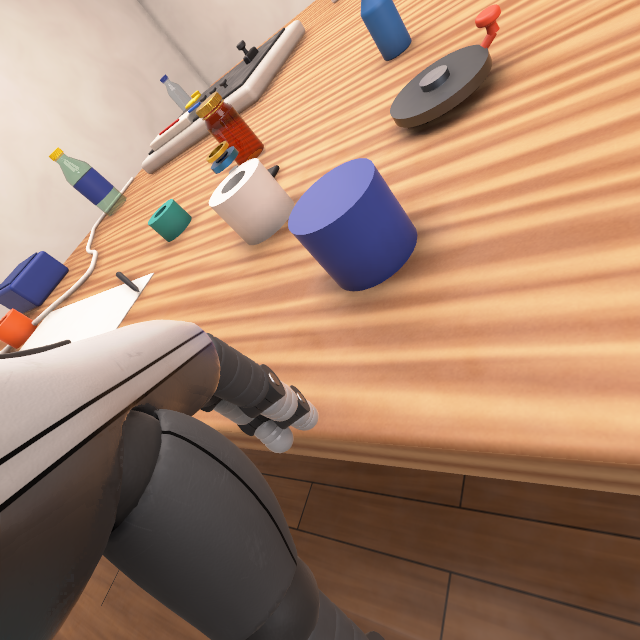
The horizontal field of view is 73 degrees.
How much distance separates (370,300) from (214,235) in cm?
44.3

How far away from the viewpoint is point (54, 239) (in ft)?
7.64

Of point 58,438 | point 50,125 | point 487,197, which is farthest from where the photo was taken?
point 50,125

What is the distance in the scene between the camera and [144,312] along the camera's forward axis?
71.3 cm

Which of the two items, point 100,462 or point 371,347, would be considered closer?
point 100,462

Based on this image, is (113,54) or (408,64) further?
(113,54)

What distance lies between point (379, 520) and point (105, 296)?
0.82 metres

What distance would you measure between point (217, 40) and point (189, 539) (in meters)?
3.52

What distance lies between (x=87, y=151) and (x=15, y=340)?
1.80 m

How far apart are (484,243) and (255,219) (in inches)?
12.83

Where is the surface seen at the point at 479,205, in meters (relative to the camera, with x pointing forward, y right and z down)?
(0.360, 0.133, -0.096)

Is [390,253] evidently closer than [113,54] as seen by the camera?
Yes

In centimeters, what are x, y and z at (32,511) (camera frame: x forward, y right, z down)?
(5.4, -3.6, 2.4)

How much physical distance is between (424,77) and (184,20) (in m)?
3.12

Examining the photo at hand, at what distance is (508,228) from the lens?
324mm

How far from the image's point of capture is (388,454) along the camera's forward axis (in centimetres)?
29.3

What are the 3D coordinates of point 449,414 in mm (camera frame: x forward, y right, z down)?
(260, 78, 57)

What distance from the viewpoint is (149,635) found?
50.12 inches

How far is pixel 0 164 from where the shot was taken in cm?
218.4

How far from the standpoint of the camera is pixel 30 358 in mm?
76

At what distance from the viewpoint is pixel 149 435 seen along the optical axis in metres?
0.08

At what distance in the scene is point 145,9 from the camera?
2.92 metres

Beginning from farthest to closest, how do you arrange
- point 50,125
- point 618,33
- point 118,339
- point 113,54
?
point 113,54 > point 50,125 > point 618,33 > point 118,339
